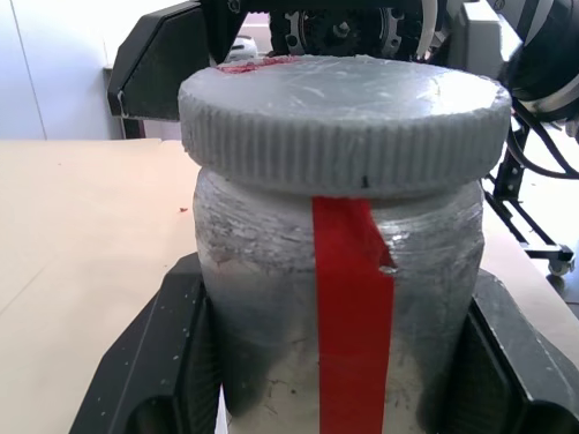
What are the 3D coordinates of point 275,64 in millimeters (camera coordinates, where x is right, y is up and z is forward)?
(-2, 26, 78)

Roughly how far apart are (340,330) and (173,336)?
24mm

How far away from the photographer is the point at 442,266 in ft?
0.199

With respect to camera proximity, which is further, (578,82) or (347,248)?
(578,82)

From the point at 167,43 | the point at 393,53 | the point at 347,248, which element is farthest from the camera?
the point at 393,53

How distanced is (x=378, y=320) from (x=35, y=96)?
1016mm

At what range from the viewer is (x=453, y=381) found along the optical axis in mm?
72

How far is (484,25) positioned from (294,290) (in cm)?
8.3

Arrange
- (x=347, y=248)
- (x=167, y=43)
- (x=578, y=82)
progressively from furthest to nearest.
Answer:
(x=578, y=82) > (x=167, y=43) > (x=347, y=248)

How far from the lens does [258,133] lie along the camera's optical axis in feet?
0.182

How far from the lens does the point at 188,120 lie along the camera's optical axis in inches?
2.45

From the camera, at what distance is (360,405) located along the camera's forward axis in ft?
0.217

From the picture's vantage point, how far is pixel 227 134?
5.8 centimetres

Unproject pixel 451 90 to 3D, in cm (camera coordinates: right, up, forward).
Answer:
(2.3, 1.8, 6.4)

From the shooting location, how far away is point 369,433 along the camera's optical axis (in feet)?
0.226

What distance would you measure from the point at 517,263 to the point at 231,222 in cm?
34.2

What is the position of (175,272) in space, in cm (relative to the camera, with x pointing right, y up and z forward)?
(-1.9, -1.0, 7.7)

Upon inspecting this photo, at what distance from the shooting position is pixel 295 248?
0.059 m

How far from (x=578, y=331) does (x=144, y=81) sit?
0.960ft

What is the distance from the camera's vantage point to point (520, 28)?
0.680 feet

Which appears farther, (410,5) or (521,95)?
(521,95)

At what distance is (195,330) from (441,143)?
4.2cm

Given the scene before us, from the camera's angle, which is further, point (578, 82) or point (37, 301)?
point (37, 301)
